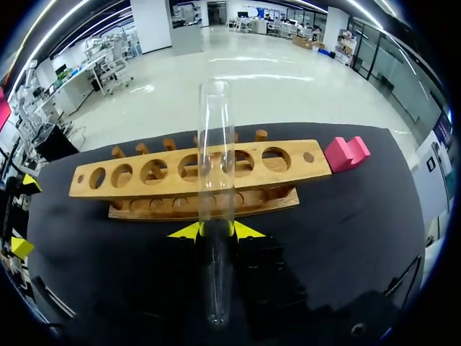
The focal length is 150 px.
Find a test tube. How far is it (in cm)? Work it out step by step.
Position in the image: (217, 156)
Endpoints: (199, 204), (233, 204)
Size in pixels = 233 - 199 = 34 px
True size: about 2.2 cm
Distance = focal length * true size / size in pixels = 150 * 2.2 / 34 = 9.7 cm
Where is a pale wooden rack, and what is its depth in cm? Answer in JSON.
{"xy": [146, 187], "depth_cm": 9.6}
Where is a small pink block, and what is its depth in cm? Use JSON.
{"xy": [344, 155], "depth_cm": 16.3}
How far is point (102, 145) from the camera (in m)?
1.305
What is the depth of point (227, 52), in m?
2.664
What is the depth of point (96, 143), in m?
1.331
